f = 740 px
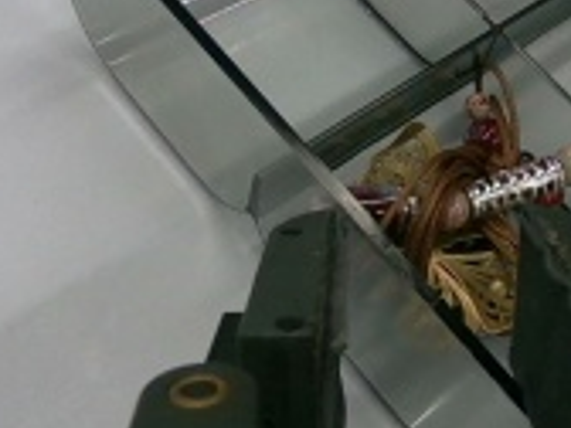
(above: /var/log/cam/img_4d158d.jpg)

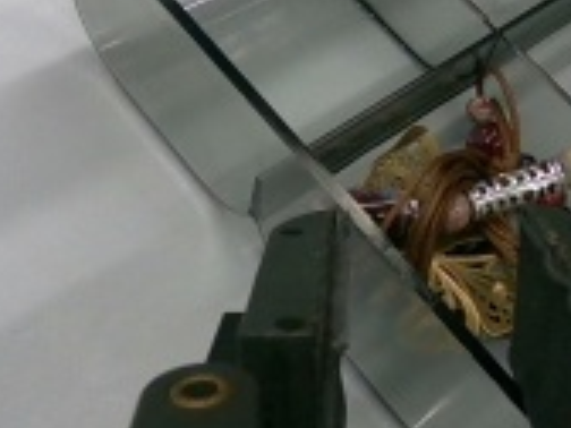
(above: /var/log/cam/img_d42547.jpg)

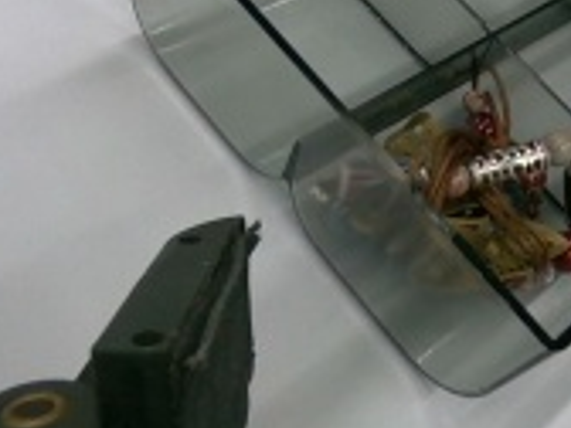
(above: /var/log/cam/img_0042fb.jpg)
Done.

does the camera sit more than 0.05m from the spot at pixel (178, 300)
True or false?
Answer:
True
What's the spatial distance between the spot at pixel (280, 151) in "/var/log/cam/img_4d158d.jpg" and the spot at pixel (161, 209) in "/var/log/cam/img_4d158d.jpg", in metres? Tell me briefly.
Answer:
Around 0.047m.
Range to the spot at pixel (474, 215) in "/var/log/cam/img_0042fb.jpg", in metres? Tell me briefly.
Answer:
Roughly 0.161m.
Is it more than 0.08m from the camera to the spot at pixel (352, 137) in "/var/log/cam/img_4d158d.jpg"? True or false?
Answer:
True
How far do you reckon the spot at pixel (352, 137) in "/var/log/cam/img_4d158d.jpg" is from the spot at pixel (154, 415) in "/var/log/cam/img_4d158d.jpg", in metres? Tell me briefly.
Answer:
Around 0.087m, point to point.
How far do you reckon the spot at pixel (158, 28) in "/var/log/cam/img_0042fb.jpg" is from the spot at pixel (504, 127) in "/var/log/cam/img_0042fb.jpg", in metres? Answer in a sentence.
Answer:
They're about 0.083m apart.
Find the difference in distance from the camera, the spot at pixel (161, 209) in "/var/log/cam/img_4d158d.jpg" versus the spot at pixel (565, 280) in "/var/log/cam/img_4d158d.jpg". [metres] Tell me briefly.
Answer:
About 0.077m further away.
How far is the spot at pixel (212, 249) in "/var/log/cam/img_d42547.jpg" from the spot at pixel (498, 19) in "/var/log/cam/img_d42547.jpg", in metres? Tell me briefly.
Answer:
approx 0.095m
